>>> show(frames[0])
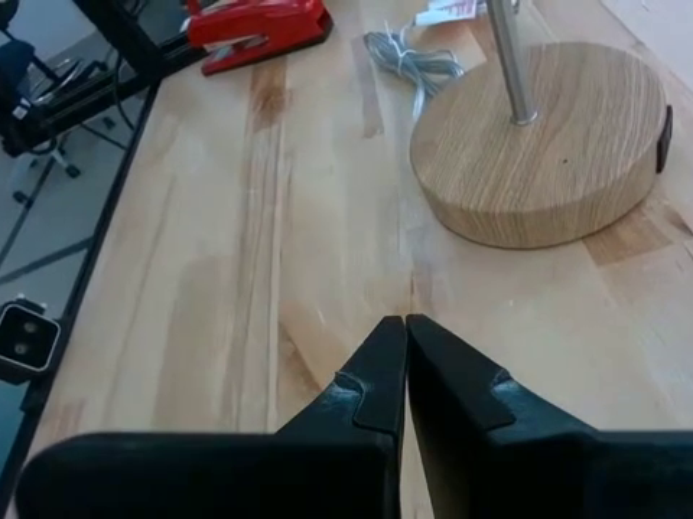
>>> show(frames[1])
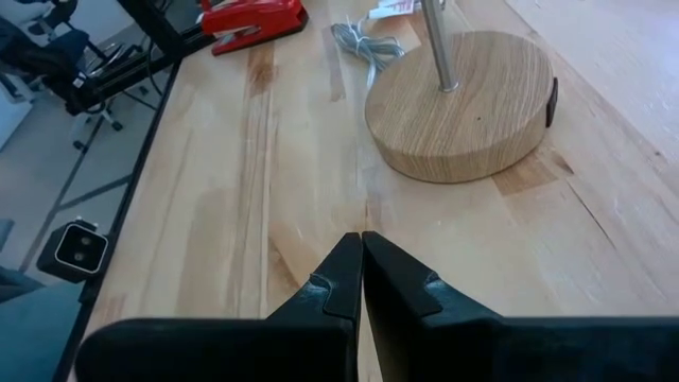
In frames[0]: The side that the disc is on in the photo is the right.
